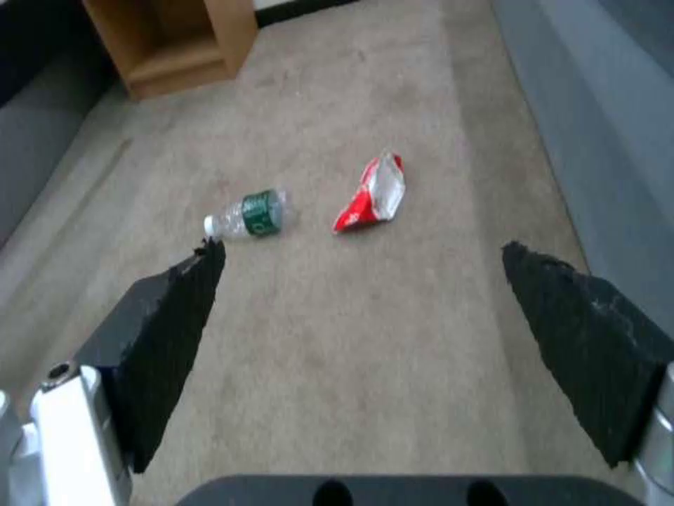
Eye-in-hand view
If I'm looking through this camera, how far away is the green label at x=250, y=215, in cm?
63.0 cm.
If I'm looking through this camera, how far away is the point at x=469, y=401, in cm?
41.3 cm.
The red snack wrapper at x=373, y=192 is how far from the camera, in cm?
58.9 cm.
